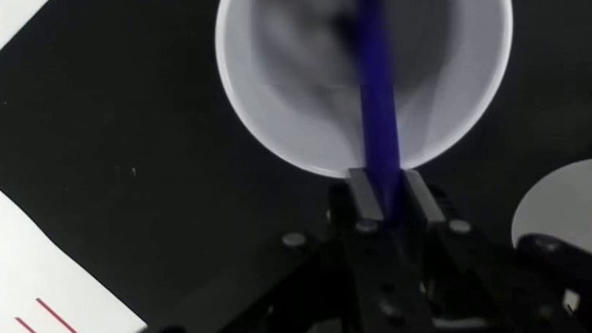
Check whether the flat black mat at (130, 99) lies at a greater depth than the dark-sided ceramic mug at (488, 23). yep
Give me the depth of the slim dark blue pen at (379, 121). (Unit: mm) 173 mm.
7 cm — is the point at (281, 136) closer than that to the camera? nope
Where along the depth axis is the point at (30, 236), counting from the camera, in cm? Roughly 32.8 cm.
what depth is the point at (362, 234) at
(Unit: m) About 0.124 m.
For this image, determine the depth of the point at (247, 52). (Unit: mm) Approximately 197 mm.
